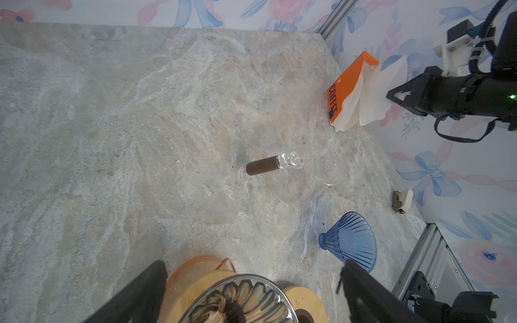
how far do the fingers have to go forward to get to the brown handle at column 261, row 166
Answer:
About 203 millimetres, forward only.
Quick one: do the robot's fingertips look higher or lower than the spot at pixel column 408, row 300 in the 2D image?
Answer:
The robot's fingertips are higher in the 2D image.
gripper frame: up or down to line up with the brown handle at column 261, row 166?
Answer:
Move the gripper down.
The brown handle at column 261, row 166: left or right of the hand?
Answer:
Right.
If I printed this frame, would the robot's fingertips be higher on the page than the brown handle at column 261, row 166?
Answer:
No.
